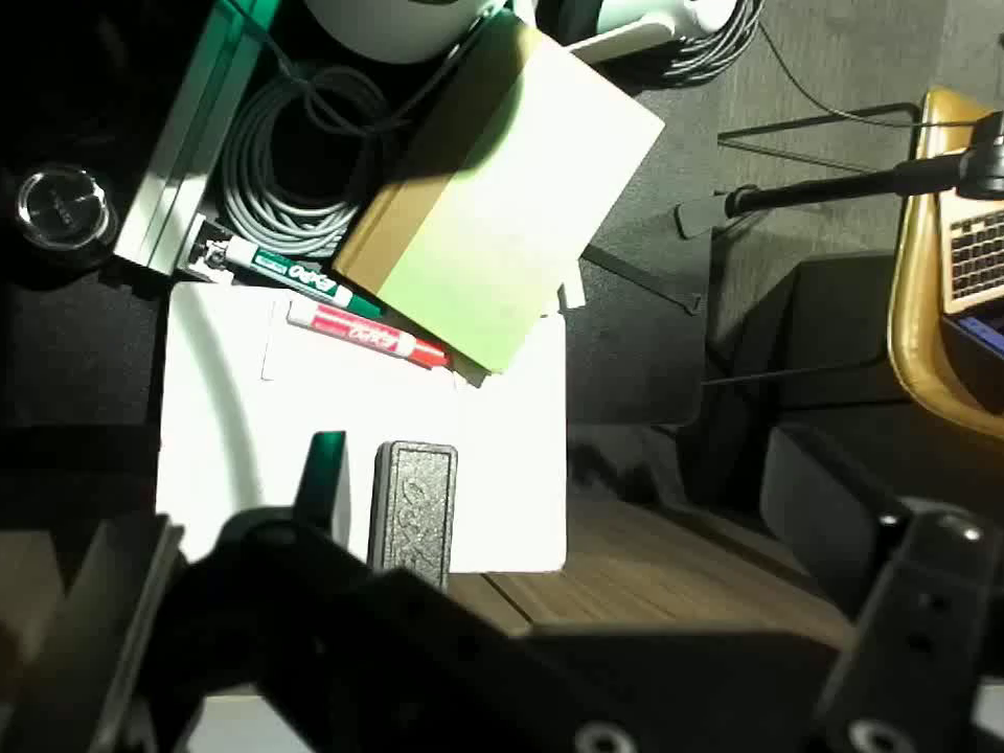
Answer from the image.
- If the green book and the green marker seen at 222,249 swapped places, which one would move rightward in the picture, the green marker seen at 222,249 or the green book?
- the green marker
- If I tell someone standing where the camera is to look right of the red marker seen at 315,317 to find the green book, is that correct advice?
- yes
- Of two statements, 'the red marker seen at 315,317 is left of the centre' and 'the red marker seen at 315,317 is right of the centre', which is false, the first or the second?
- the second
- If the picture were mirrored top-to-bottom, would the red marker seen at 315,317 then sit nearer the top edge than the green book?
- yes
